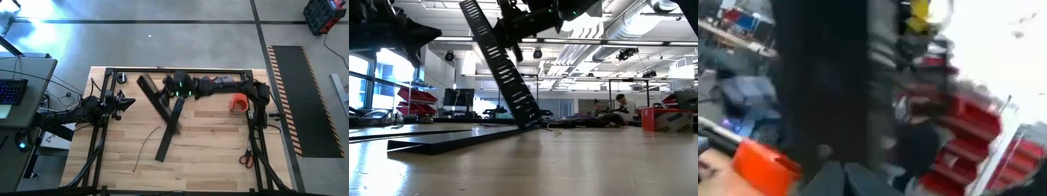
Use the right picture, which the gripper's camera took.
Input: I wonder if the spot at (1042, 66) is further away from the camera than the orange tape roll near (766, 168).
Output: Yes.
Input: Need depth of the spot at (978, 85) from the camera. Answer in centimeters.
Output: 345.1 centimeters.
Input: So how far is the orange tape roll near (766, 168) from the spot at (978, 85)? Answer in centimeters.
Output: 303.1 centimeters.
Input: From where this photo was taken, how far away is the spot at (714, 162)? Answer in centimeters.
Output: 63.9 centimeters.
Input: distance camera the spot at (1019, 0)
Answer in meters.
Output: 3.172 meters.
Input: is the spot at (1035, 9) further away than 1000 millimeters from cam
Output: Yes.
